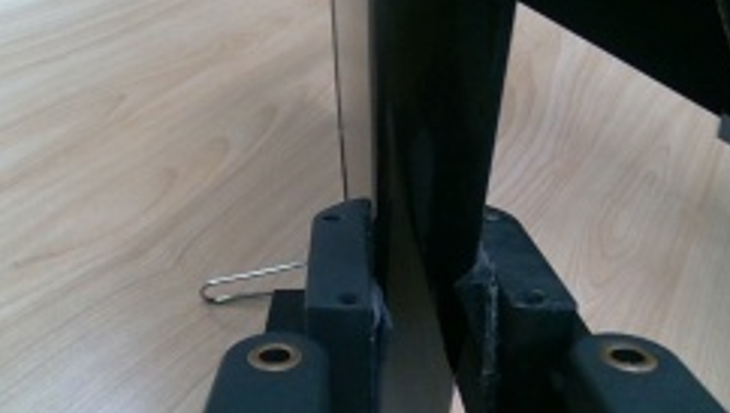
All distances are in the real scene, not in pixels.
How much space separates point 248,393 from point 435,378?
35 millimetres

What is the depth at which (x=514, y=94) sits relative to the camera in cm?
51.9

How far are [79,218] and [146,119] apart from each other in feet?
0.280

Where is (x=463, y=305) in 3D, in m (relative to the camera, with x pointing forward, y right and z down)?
(0.086, 0.013, 0.013)

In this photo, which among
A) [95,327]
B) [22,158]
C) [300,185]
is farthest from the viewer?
[300,185]

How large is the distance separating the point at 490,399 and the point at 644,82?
0.586 m

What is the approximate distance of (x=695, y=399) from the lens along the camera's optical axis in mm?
67

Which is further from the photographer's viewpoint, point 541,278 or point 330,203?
point 330,203

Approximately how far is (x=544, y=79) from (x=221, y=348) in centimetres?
37.6

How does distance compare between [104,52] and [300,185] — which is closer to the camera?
[300,185]

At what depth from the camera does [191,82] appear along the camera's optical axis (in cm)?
41.1

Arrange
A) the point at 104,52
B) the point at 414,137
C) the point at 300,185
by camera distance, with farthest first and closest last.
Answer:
1. the point at 104,52
2. the point at 300,185
3. the point at 414,137

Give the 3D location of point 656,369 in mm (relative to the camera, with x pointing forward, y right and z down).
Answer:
(72, 32, 18)

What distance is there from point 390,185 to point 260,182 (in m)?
0.296

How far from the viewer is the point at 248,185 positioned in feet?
1.197

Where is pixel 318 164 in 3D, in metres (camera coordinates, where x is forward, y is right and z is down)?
(0.394, -0.028, -0.025)

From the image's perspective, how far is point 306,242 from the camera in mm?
348

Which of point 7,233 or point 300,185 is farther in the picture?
point 300,185

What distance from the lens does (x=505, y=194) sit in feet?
1.410

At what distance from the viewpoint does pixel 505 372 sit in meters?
0.081

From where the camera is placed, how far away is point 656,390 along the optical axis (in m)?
0.069

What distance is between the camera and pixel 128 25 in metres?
0.435
